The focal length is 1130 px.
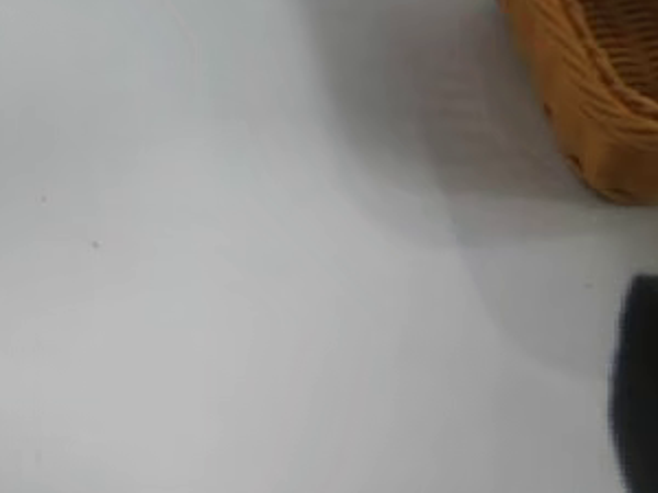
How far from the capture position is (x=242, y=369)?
0.402 m

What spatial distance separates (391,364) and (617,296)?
0.093m

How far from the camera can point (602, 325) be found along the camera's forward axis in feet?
1.411

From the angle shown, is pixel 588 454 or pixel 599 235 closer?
pixel 588 454

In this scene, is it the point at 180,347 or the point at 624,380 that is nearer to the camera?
the point at 624,380

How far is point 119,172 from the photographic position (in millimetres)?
443

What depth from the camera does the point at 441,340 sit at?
1.373ft

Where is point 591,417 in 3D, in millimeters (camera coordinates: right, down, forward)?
(90, 58, 409)

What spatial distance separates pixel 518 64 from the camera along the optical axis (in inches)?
19.63

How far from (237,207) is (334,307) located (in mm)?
56

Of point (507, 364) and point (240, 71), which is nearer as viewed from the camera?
point (507, 364)

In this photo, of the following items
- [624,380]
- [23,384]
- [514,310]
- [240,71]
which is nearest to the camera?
[624,380]

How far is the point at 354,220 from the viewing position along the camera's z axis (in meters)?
0.443

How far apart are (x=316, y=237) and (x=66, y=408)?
11.4cm

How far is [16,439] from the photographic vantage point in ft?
1.240

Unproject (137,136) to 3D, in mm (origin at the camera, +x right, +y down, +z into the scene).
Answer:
(-78, -44, 454)

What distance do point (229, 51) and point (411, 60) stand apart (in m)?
0.080

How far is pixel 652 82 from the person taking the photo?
48.1cm

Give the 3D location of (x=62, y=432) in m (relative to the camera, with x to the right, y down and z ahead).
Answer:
(-0.089, 0.062, 0.381)

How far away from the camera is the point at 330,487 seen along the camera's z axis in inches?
15.05

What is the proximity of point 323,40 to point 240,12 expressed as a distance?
0.132ft

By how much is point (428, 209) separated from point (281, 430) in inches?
4.40

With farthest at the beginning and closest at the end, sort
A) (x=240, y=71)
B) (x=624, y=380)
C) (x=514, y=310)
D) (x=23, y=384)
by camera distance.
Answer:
(x=240, y=71)
(x=514, y=310)
(x=23, y=384)
(x=624, y=380)
